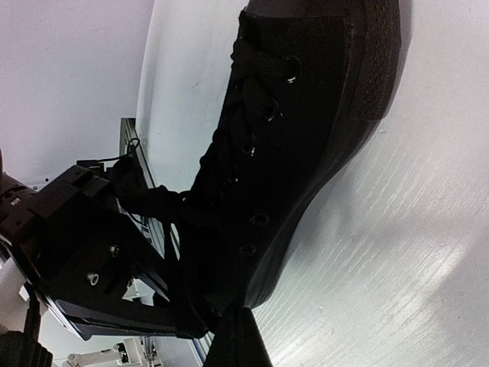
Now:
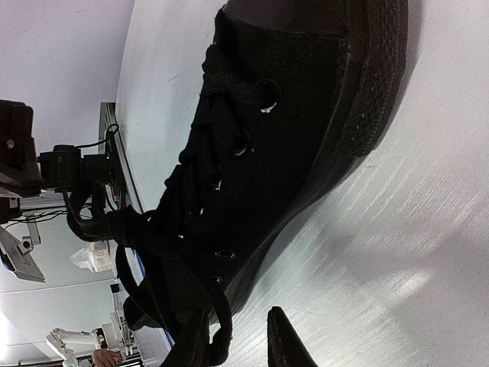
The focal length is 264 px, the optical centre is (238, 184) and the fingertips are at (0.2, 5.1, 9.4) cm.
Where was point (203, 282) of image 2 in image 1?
[237, 257]
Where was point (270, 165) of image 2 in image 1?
[297, 126]
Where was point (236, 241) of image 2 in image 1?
[270, 204]
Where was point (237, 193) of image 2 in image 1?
[269, 155]
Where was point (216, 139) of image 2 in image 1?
[248, 112]
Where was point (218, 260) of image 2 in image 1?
[252, 225]
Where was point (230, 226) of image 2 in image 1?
[263, 189]
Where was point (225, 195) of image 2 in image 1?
[259, 159]
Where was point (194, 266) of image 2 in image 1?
[230, 233]
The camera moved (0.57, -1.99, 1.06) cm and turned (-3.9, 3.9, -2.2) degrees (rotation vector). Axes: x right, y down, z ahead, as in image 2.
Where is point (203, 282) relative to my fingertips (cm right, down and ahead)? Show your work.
In image 1: (237, 257)
Lens distortion: too large to triangulate
Depth by eye ≈ 9.9 cm
Right of the camera ≈ -1.4 cm
Down from the camera ≈ 3.9 cm
From the fingertips = (right, down, depth) - fingertips = (-1.4, 3.9, 9.9) - (0.2, 5.1, 9.4) = (-1.6, -1.2, 0.5) cm
Between the fingers? maybe
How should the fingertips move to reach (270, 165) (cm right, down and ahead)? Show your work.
In image 1: (297, 126)
Lens distortion: small
With the camera's turn undone = (297, 126) rotated by (3.9, -3.9, 2.2) degrees = (282, 110)
Shift in y = 110 - 165 = -55 px
Pixels from centre = 110 - 184 = -74 px
Depth = (focal length * move down - pixels from centre * move ahead) / shift = (264 * (-1.99) - (-74) * 1.06) / (-55) = (-525.36 - (-78.44)) / (-55) = -446.92 / (-55) = 8.1 cm
Right of the camera = (x - centre x) * depth / focal length = (270 - 238) * 8.1 / 264 = 1.0 cm
Down from the camera = (y - centre y) * depth / focal length = (165 - 184) * 8.1 / 264 = -0.6 cm
From the fingertips = (right, down, depth) - fingertips = (1.0, -0.6, 8.1) - (0.2, 5.1, 9.4) = (0.8, -5.7, -1.3) cm
Between the fingers? no
